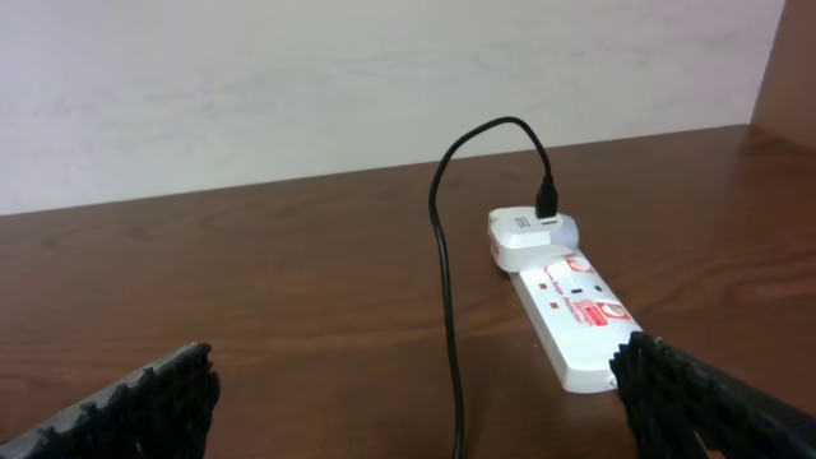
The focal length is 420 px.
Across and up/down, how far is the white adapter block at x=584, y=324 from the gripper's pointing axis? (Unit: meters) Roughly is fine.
Move 0.12 m right and 0.11 m down.
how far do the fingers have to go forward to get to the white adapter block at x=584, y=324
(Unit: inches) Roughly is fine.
About 6 in.
